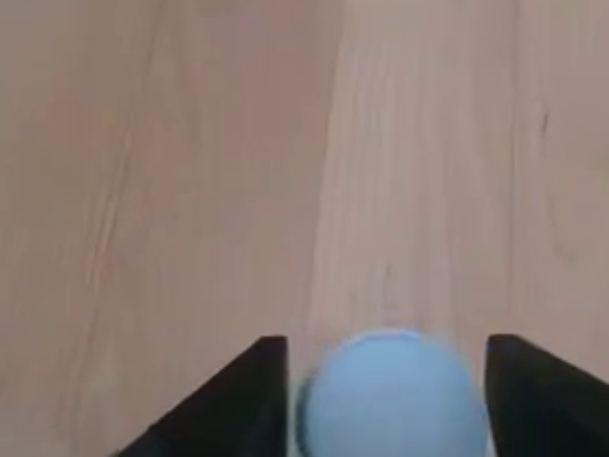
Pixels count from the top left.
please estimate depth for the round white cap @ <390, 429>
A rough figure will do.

92 mm.

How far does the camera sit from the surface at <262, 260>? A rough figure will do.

165 mm.

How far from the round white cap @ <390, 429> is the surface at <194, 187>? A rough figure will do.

93 mm.

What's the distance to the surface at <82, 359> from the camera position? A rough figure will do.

155 mm.

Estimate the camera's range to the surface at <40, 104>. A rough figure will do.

174 mm.

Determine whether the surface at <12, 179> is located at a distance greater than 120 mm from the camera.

Yes.

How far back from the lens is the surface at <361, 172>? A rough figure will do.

174 mm.

